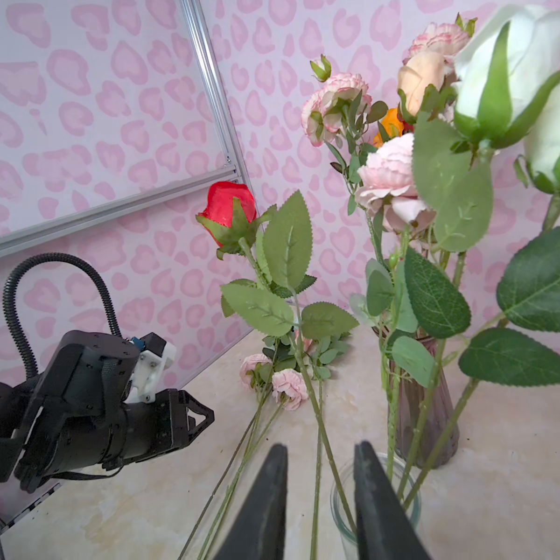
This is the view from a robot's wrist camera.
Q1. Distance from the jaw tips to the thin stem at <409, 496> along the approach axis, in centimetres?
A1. 7.6 cm ahead.

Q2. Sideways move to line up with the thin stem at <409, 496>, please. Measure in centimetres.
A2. For the thin stem at <409, 496>: 6.9 cm right.

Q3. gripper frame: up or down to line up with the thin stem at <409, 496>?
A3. Shift down.

